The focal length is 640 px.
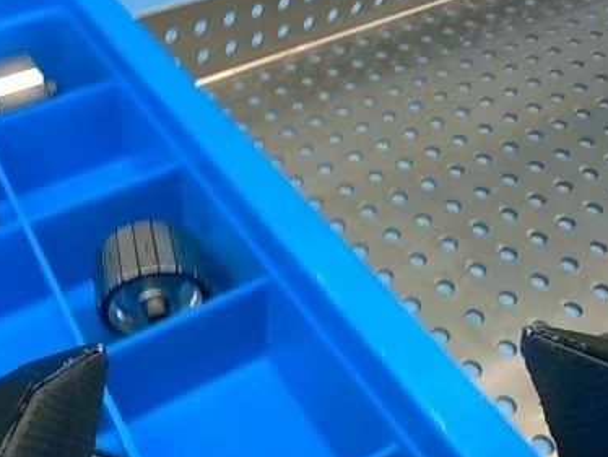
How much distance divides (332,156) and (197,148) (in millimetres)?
131

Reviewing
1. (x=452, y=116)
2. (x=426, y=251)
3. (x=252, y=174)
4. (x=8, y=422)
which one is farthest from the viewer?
(x=452, y=116)

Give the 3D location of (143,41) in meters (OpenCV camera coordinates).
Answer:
(-0.054, -0.064, 0.218)

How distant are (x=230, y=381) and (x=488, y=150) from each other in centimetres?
18.8

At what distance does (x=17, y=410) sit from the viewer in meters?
0.073

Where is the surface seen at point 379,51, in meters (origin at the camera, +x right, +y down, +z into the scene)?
(0.043, -0.101, 0.375)

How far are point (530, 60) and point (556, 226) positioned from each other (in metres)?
0.132

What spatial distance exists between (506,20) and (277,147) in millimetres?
182

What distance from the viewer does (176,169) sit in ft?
0.659

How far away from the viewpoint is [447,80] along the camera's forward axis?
1.171 feet

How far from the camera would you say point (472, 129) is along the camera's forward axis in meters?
0.330

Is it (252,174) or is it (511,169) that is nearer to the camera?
(252,174)

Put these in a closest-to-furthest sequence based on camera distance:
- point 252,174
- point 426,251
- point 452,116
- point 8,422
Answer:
point 8,422
point 252,174
point 426,251
point 452,116

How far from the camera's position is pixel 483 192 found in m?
0.301

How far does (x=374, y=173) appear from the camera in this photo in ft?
1.002

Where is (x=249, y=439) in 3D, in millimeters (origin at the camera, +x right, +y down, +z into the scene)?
(-15, 61, 179)

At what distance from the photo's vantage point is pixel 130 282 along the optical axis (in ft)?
0.591

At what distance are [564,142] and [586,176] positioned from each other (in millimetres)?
22

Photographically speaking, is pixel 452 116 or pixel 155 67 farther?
pixel 452 116

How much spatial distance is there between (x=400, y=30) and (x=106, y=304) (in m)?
0.275

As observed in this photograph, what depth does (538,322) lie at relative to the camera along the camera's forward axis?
253 mm

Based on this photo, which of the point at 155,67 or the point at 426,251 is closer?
the point at 155,67

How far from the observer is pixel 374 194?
0.965ft
